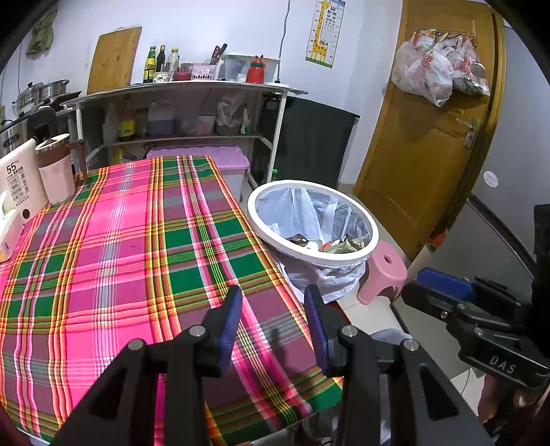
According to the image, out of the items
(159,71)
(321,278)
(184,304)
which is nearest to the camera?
(184,304)

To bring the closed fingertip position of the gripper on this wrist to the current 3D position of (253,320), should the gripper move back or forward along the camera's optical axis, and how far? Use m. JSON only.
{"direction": "forward", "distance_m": 0.070}

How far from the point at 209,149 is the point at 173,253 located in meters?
1.011

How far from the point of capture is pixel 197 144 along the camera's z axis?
3.695 feet

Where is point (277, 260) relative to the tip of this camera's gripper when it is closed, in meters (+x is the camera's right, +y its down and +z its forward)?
(0.009, 0.001, 0.182)

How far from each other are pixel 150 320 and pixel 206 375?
0.149 meters

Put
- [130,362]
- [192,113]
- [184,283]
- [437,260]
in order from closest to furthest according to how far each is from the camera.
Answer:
[130,362] → [184,283] → [437,260] → [192,113]

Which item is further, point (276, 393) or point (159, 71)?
point (159, 71)

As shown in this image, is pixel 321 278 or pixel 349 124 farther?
pixel 349 124

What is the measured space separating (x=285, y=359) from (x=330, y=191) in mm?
373

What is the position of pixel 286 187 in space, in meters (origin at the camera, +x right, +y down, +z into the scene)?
(0.031, -0.106, 0.449)

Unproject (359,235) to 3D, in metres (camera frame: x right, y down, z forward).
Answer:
(0.176, -0.001, 0.403)

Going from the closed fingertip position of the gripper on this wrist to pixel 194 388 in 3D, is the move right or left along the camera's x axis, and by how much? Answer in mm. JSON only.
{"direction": "left", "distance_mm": 24}

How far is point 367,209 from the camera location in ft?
5.139

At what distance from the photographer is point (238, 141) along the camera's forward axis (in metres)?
1.305

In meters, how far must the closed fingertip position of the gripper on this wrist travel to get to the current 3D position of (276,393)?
0.102

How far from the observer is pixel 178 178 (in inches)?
15.79

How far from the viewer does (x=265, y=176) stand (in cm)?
122.8

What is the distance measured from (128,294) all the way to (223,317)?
172 millimetres

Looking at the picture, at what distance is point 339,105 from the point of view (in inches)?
54.11

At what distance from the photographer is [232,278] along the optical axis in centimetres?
23.8

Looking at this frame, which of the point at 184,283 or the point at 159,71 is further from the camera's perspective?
the point at 159,71

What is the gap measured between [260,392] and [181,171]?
1.449 feet

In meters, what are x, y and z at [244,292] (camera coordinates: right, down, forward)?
(-0.031, 0.062, 0.226)

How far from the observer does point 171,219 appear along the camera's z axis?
0.980ft

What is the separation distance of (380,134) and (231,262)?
63.44 inches

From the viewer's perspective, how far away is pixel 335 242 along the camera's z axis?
0.411 metres
